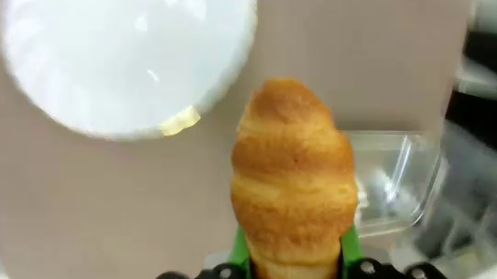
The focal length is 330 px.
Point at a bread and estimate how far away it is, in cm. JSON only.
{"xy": [294, 183], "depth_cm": 10.4}
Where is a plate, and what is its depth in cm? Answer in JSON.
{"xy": [127, 14], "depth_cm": 24.3}
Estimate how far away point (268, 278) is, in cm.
11.1
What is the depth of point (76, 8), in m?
0.225
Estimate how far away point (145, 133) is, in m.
0.283
